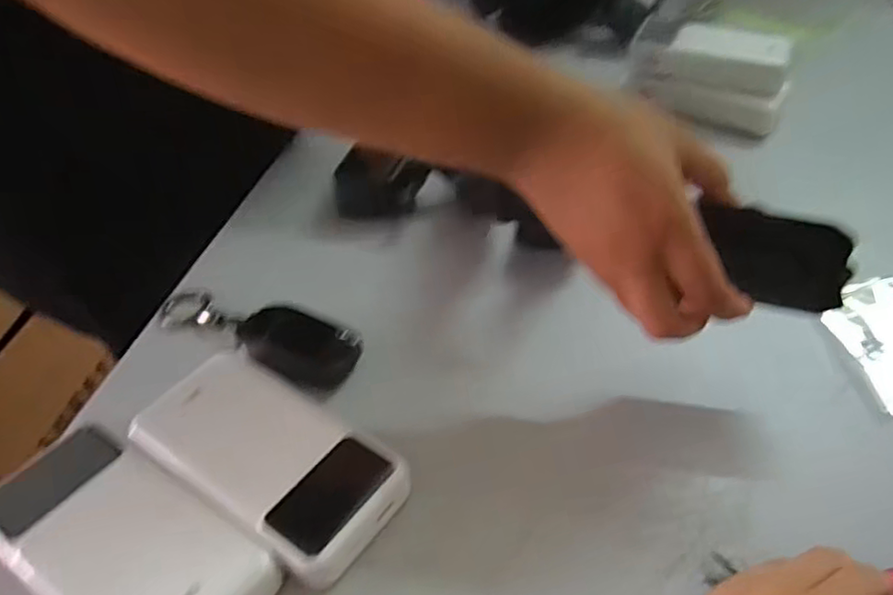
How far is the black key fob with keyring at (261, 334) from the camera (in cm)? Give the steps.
Edges: (175, 295), (353, 371)
Actual size ≈ 12.3 cm
Size in the image = √((353 − 175)² + (371 − 295)²) = 194 px
Focal length ≈ 610 px
Depth = focal length × actual size ÷ size in the image = 610 × 12.3 ÷ 194 = 38.7 cm
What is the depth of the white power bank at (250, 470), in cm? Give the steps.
Edges: (180, 381), (373, 540)
Actual size ≈ 13.1 cm
Size in the image = √((373 − 180)² + (540 − 381)²) = 250 px
Depth = focal length × actual size ÷ size in the image = 610 × 13.1 ÷ 250 = 32.0 cm
